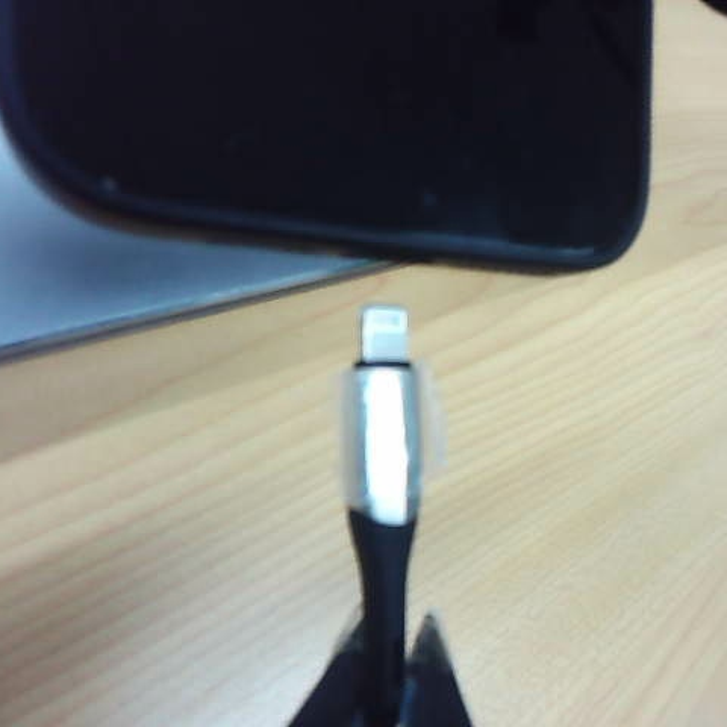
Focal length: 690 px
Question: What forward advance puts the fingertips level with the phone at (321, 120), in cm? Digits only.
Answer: 1.3

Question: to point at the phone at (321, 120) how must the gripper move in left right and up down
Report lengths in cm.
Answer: left: 0.6, up: 6.6

